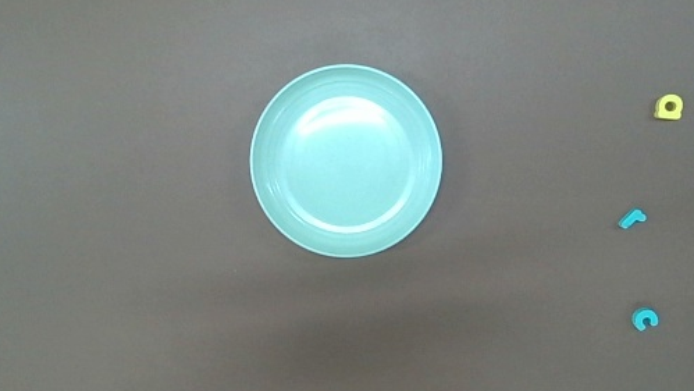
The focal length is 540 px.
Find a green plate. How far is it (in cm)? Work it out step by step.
Position in the image: (347, 148)
Endpoints: (346, 64), (346, 256)
Apparent size = 256 - 64 = 192 px
Real size ≈ 19.7 cm
Depth = focal length · real size / apparent size = 540 · 19.7 / 192 = 55.4 cm
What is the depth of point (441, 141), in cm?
57.2
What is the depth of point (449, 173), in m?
0.58
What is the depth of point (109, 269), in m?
0.60
